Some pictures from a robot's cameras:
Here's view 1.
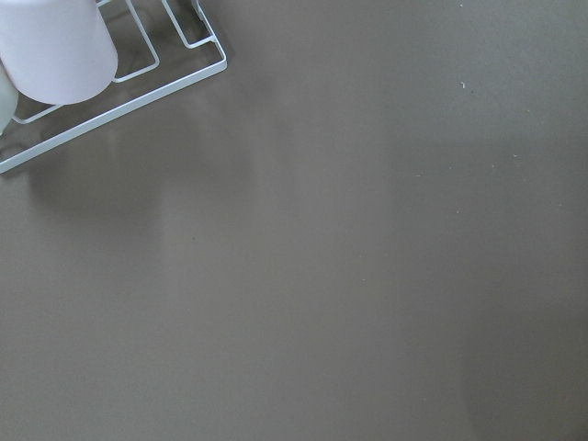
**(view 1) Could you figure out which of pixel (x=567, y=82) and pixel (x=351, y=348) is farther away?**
pixel (x=567, y=82)

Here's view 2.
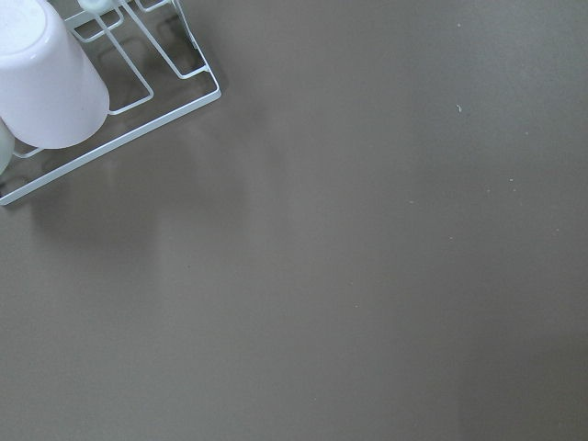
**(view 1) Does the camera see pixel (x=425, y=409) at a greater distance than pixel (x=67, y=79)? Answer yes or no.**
yes

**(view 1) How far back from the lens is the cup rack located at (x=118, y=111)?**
38.1 centimeters

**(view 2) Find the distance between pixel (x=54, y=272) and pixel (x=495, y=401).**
41.1 centimeters

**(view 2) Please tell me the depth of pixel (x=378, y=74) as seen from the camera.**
41.7 centimeters

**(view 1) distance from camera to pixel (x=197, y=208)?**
37.8 centimeters

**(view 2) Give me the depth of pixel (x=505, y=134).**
41.2 centimeters

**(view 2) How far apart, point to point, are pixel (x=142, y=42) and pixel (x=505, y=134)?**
36.1 centimeters

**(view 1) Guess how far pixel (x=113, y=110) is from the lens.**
37.9 centimeters

